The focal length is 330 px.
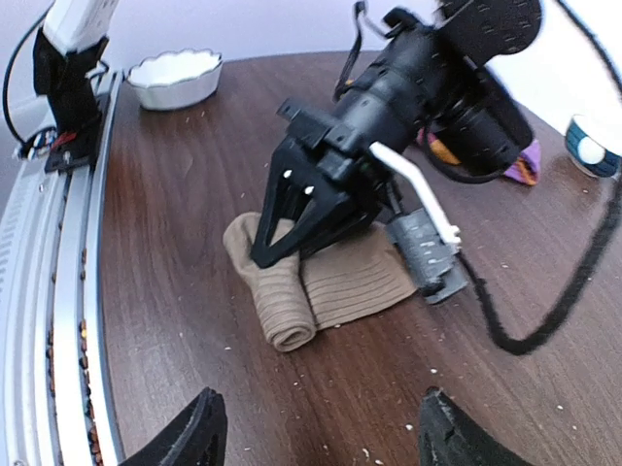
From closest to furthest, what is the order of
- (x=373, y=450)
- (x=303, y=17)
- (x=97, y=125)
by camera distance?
(x=373, y=450) < (x=97, y=125) < (x=303, y=17)

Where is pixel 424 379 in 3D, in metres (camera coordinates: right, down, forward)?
(0.069, 0.095, 0.189)

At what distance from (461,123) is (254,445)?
0.796 ft

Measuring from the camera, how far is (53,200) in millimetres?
265

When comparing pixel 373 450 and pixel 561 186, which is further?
pixel 561 186

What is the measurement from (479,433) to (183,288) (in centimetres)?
20.9

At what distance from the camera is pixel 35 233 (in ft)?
0.77

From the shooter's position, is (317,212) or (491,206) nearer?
(317,212)

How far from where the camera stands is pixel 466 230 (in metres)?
0.28

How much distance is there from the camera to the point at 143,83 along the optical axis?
390 millimetres

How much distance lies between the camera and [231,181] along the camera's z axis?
302 millimetres

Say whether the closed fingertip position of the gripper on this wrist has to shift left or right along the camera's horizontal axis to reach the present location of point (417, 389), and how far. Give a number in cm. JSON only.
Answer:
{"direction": "right", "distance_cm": 6.2}

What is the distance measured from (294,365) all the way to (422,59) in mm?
212

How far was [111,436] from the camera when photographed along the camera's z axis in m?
0.14

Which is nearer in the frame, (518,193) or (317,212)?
(317,212)

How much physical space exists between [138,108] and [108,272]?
28.7 cm

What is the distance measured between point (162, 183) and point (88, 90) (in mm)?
188

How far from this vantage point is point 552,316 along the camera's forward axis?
0.22 m

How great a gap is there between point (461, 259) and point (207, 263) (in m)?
0.20

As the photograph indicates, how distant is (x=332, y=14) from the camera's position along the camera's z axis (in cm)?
58.9

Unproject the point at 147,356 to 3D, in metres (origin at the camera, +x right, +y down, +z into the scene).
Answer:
(-0.109, 0.081, 0.183)

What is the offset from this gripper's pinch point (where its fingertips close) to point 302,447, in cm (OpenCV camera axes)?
(-0.9, 6.7, 6.6)

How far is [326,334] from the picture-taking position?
8.16 inches

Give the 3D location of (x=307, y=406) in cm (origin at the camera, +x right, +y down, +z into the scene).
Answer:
(-0.5, 10.2, 17.4)

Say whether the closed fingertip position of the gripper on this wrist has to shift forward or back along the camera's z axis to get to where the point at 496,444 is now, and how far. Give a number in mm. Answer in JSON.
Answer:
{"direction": "back", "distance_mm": 37}

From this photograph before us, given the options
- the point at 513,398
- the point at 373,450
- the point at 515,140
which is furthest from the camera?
the point at 515,140

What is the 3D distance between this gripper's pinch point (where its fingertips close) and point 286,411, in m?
0.10
